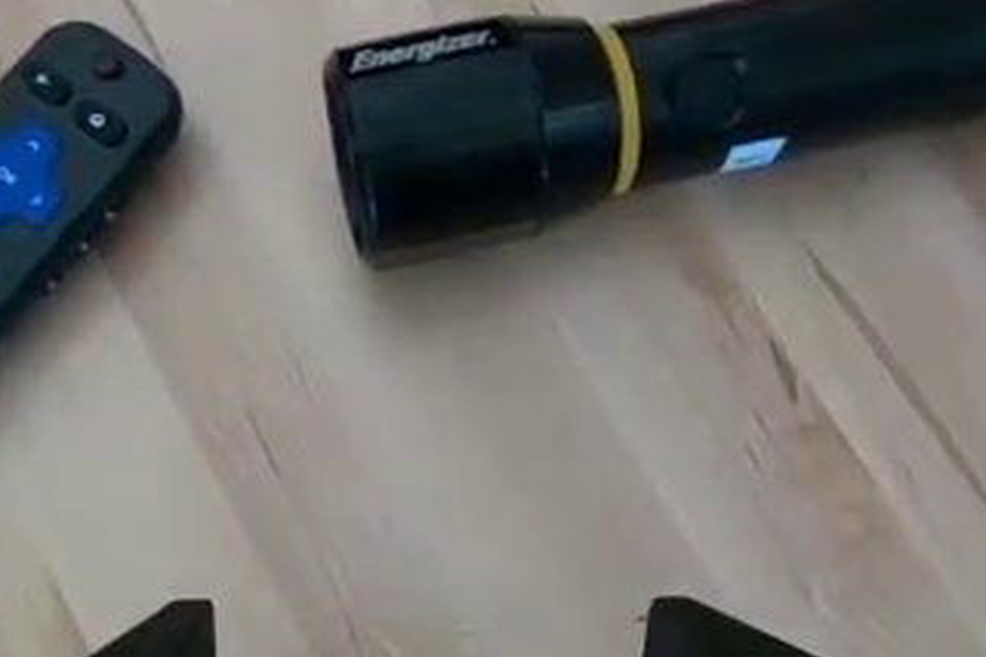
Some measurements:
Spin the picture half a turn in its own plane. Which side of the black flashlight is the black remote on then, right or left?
right

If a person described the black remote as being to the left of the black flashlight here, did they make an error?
no

